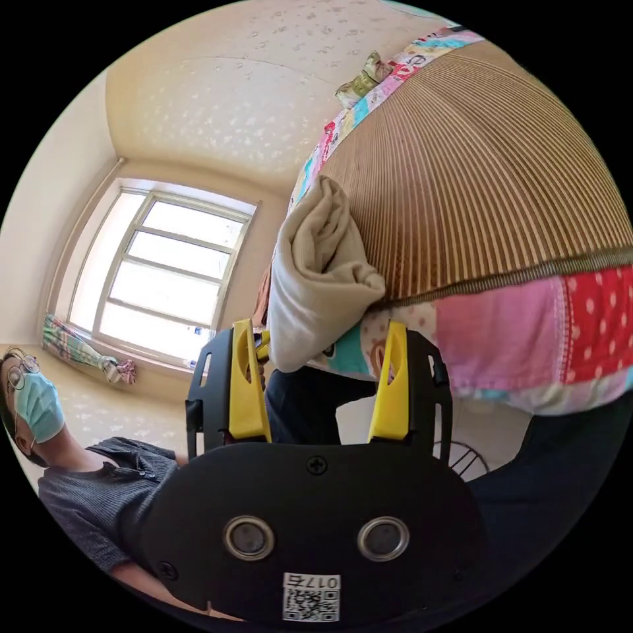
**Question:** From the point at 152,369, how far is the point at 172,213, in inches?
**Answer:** 64.3 in

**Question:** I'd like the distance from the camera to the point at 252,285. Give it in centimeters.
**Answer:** 163.4 cm

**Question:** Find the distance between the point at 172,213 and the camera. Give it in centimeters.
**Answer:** 144.1 cm

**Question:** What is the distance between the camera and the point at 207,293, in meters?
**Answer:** 1.636 m

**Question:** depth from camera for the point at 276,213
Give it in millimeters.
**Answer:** 1703 mm

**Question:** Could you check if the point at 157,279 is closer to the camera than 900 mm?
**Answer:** nope

